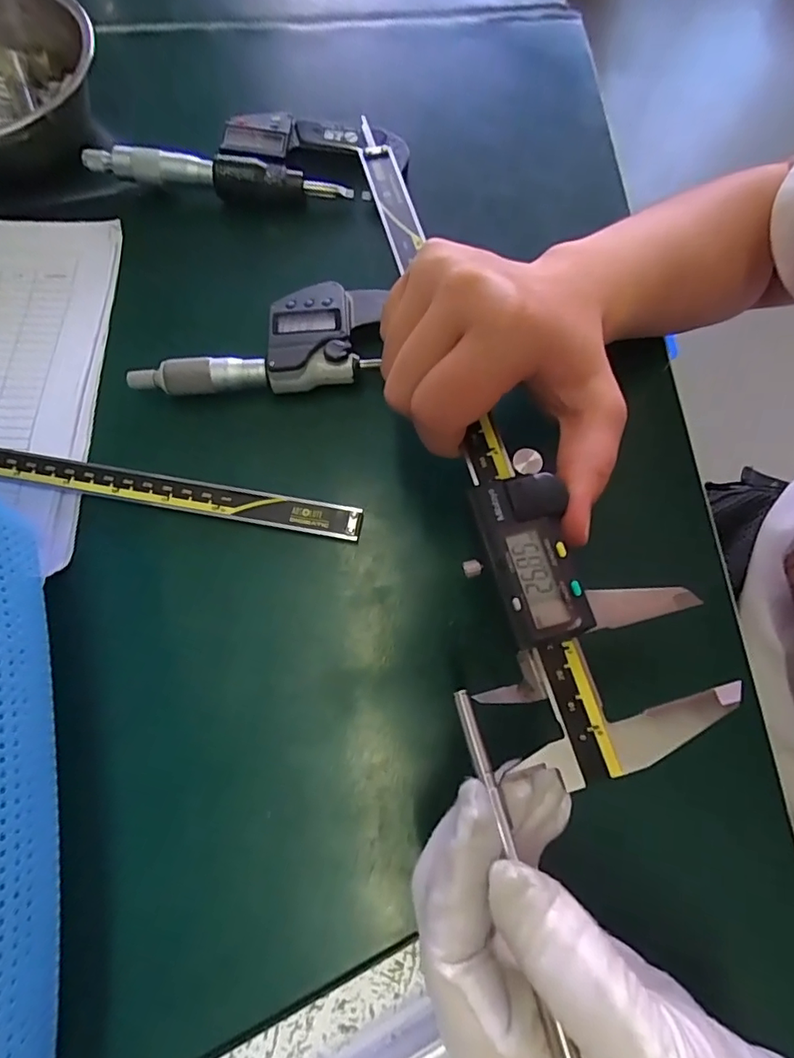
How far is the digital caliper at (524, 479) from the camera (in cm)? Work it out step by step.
Edge pixels: (362, 131), (740, 700)
Real span ~ 26.7 cm
Span in pixels = sqrt((740 - 362)**2 + (700 - 131)**2) = 683 px
Focal length ~ 520 px
Distance from the camera = focal length * real span / span in pixels = 520 * 26.7 / 683 = 20.3 cm
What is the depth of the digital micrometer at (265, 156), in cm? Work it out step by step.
Edge pixels: (81, 158), (409, 158)
Real span ~ 19.4 cm
Span in pixels = 409 - 81 = 328 px
Distance from the camera = focal length * real span / span in pixels = 520 * 19.4 / 328 = 30.8 cm
